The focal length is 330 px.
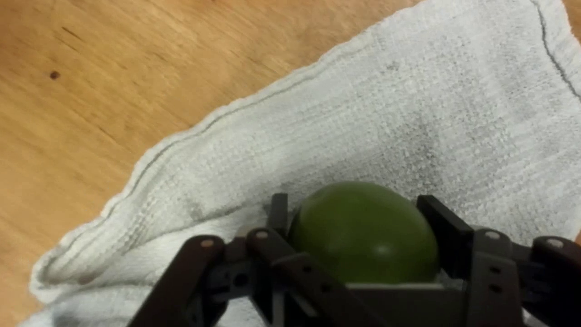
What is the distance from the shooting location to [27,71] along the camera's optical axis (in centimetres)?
17.9

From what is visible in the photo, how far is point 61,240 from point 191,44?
0.130 meters

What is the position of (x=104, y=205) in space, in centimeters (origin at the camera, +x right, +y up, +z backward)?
(-10.4, -2.2, -18.5)

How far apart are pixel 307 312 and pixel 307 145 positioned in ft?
0.344

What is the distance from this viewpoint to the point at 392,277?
0.120 meters

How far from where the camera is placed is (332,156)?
0.580 ft

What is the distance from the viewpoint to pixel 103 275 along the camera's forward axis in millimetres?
179

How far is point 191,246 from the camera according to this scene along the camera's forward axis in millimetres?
111

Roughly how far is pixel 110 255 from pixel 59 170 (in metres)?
0.055

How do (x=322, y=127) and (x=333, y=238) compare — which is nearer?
(x=333, y=238)

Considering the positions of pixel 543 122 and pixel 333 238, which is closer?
pixel 333 238

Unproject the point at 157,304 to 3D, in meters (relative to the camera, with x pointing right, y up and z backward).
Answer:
(-0.035, -0.036, -0.086)

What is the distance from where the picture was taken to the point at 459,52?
17.1cm

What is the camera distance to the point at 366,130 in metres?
0.175

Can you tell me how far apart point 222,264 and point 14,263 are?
0.515 feet

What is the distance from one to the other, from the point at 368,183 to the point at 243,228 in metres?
0.069

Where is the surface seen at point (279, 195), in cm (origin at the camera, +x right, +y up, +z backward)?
(-0.6, -1.4, -15.6)

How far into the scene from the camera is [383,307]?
88mm

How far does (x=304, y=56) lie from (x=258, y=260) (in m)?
0.112

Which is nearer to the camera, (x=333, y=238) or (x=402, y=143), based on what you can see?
(x=333, y=238)

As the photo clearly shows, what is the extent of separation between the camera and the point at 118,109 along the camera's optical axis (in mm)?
180
